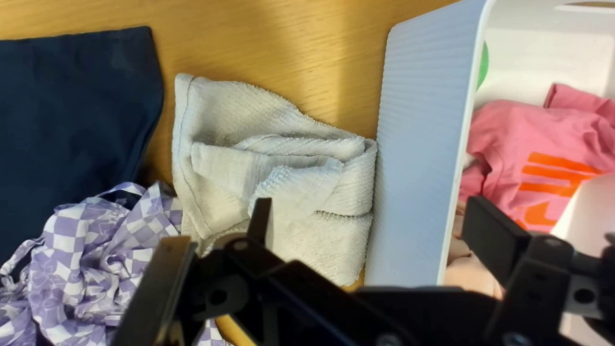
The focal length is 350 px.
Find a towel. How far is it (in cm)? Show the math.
Location: (255, 152)
Edges: (172, 157), (371, 201)
Apparent size = √((371 - 172)² + (201 - 157)²) = 204 px
Real size ≈ 19.5 cm
Distance = focal length · real size / apparent size = 350 · 19.5 / 204 = 33.5 cm
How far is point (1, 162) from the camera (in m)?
0.316
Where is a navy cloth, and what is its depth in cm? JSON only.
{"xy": [82, 88], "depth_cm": 31.1}
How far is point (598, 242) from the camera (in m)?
0.410
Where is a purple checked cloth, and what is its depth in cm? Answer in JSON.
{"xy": [67, 299], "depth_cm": 30.0}
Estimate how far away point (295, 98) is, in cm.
34.5
